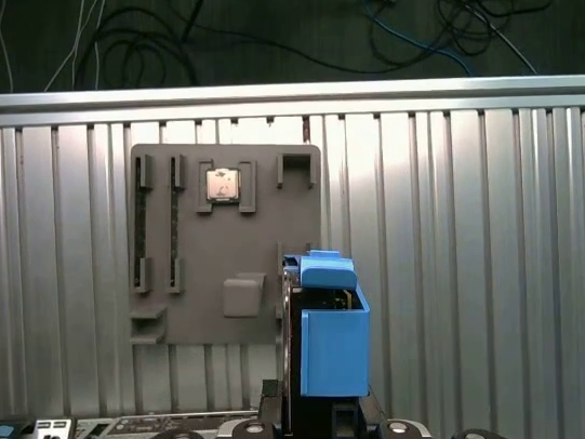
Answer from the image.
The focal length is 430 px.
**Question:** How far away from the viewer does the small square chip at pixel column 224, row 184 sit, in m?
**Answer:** Around 0.455 metres.

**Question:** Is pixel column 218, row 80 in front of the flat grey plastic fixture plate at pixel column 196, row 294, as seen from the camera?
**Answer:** no

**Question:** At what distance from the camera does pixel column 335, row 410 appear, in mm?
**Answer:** That's 120 millimetres.

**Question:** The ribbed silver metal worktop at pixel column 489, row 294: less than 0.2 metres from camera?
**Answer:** no

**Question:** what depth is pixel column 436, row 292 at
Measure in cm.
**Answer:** 47.7 centimetres.

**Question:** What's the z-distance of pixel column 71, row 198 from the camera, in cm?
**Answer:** The camera is 47.1 centimetres from pixel column 71, row 198.

